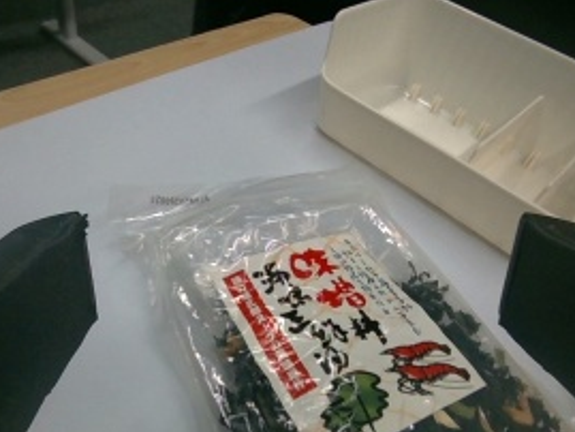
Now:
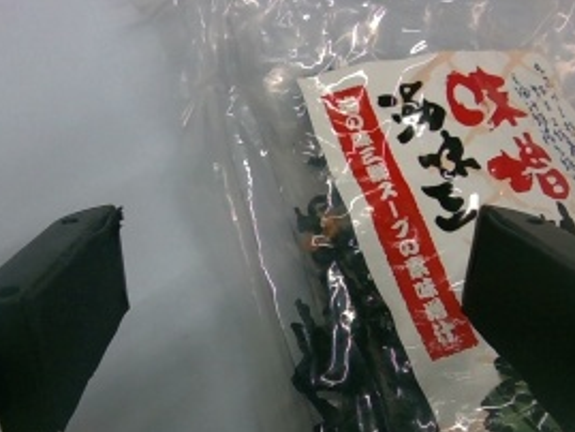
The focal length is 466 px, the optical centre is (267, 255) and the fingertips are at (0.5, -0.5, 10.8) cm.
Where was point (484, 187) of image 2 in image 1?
[314, 308]
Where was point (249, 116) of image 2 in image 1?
[185, 295]
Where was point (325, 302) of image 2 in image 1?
[233, 380]
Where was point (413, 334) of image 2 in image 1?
[282, 388]
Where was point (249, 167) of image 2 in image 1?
[187, 320]
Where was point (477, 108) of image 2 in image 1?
[308, 269]
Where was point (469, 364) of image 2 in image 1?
[313, 398]
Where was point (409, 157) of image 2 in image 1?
[272, 300]
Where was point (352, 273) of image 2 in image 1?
[247, 363]
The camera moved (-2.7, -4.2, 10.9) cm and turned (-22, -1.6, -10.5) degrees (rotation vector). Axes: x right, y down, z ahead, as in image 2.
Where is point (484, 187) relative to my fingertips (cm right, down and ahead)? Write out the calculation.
Same point in image 1: (314, 308)
Lens distortion: small
Without the rotation = (314, 308) rotated by (22, 1.6, 10.5) degrees = (335, 136)
Shift in x = 335 − 484 = -149 px
Pixels from centre = 335 − 267 = 68 px
Depth = (focal length × move right − pixels from centre × move ahead) / shift = (466 × (-2.7) − 68 × 10.9) / (-149) = (-1258.2 − 741.2) / (-149) = -1999.4 / (-149) = 13.4 cm
Right of the camera = (x − centre x) × depth / focal length = (484 − 267) × 13.4 / 466 = 6.2 cm
Down from the camera = (y − centre y) × depth / focal length = (187 − 255) × 13.4 / 466 = -2.0 cm
From the fingertips = (right, down, depth) − fingertips = (6.2, -2.0, 13.4) − (0.5, -0.5, 10.8) = (5.7, -1.5, 2.6) cm
Would closing now pinch that exact spot? no
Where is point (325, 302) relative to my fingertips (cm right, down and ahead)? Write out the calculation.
Same point in image 1: (233, 380)
Lens distortion: small
Without the rotation = (233, 380) rotated by (22, 1.6, 10.5) degrees = (241, 192)
Shift in y = 192 − 302 = -110 px
Pixels from centre = 192 − 255 = -63 px
Depth = (focal length × move down − pixels from centre × move ahead) / shift = (466 × (-4.2) − (-63) × 10.9) / (-110) = (-1957.2 − (-686.7)) / (-110) = -1270.5 / (-110) = 11.6 cm
Right of the camera = (x − centre x) × depth / focal length = (325 − 267) × 11.6 / 466 = 1.4 cm
Down from the camera = (y − centre y) × depth / focal length = (302 − 255) × 11.6 / 466 = 1.2 cm
From the fingertips = (right, down, depth) − fingertips = (1.4, 1.2, 11.6) − (0.5, -0.5, 10.8) = (0.9, 1.7, 0.8) cm
Would closing now pinch that exact spot? maybe
